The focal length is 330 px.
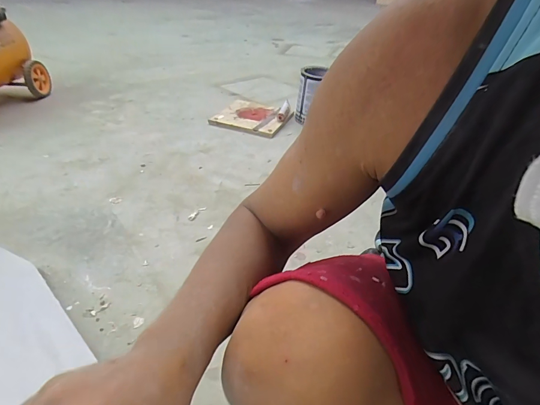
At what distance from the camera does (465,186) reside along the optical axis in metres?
0.208

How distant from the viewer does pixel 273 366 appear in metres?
0.254

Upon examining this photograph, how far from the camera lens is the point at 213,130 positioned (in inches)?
54.26

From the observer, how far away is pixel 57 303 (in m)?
0.635

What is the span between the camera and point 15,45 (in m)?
1.368

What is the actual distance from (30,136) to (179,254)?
0.851 meters

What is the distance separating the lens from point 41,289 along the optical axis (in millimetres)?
621

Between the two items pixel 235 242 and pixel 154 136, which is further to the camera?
pixel 154 136

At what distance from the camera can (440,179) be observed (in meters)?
0.217

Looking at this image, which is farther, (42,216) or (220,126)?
(220,126)

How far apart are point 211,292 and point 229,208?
685 millimetres

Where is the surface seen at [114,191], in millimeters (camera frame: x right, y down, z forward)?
(-461, -33, 975)

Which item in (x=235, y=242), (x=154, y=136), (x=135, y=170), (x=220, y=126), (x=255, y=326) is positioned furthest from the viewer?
(x=220, y=126)

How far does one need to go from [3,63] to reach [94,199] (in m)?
0.915

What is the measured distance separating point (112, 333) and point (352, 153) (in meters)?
0.588

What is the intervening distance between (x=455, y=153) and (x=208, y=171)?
3.170ft

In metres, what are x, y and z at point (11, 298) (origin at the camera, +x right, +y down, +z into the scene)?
(-0.415, 0.154, 0.517)

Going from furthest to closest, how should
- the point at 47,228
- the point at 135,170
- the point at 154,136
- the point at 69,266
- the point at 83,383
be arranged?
the point at 154,136 > the point at 135,170 > the point at 47,228 > the point at 69,266 > the point at 83,383

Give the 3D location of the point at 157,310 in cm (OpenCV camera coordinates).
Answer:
(-22.8, 21.9, 66.4)

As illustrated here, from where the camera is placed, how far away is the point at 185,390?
0.648 feet

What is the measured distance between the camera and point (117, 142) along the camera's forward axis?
1218 millimetres

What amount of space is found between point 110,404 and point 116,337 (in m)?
0.519

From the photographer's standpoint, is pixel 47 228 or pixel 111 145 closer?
pixel 47 228
